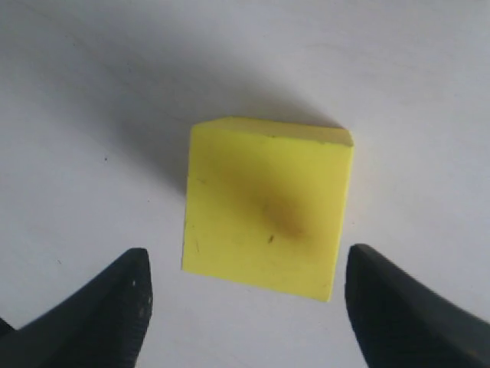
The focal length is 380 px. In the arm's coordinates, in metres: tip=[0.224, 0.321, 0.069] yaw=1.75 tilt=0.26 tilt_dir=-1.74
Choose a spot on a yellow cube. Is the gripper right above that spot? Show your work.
Yellow cube: pixel (268, 182)
Going straight down, the gripper lands at: (263, 240)
Error right in the image ≈ 0.001 m
Error up in the image ≈ 0.022 m
Image right, in the arm's axes = (cos(yaw), sin(yaw)) = (cos(1.75), sin(1.75)) = (-0.178, 0.984)
Image up, in the arm's axes = (-sin(yaw), cos(yaw)) = (-0.984, -0.178)
Move = error right * image right + error up * image up = 0.001 * (-0.178, 0.984) + 0.022 * (-0.984, -0.178) = (-0.022, -0.003) m
Goal = tip + move = (0.224, 0.321) + (-0.022, -0.003) = (0.202, 0.318) m
Length of the move = sqrt((-0.022)^2 + (-0.003)^2) = 0.022 m
Lined up (within 0.02 m)? 0.022 >= 0.02, so no
